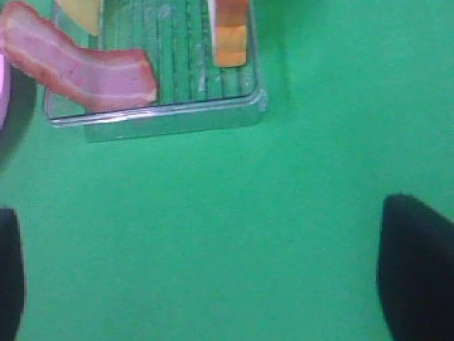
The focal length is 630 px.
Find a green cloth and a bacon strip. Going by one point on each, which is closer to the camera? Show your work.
Green cloth: pixel (201, 263), depth ≈ 36.9 cm
Bacon strip: pixel (106, 80), depth ≈ 41.9 cm
Compare the depths: 36.9 < 41.9
Answer: green cloth
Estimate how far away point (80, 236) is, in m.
0.392
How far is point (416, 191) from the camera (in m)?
0.361
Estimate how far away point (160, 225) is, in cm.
38.4
